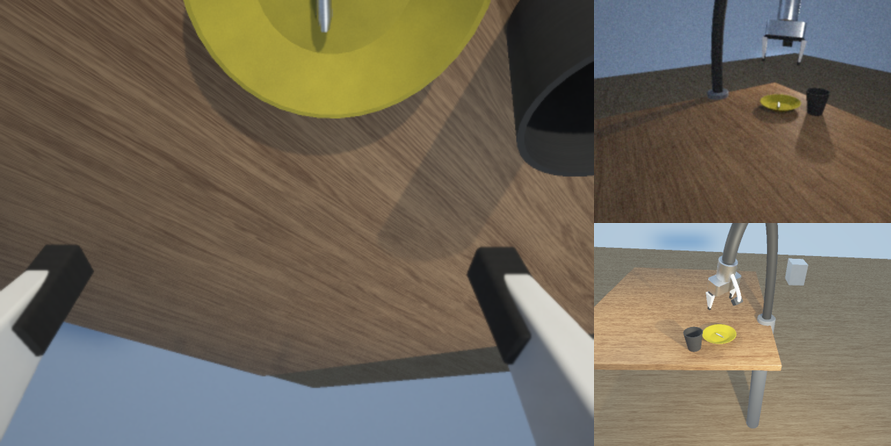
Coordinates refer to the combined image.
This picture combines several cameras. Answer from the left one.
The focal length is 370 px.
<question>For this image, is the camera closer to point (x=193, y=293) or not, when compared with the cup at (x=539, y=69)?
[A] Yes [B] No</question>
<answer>B</answer>
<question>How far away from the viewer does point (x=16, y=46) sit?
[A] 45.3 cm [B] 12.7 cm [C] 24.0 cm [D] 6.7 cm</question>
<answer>C</answer>
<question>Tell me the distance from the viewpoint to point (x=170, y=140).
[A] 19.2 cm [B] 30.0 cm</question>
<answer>B</answer>
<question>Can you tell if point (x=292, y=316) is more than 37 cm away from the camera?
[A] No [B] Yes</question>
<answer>B</answer>
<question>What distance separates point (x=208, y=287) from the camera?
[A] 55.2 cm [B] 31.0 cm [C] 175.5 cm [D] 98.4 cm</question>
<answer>A</answer>
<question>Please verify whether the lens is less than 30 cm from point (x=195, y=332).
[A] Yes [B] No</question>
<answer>B</answer>
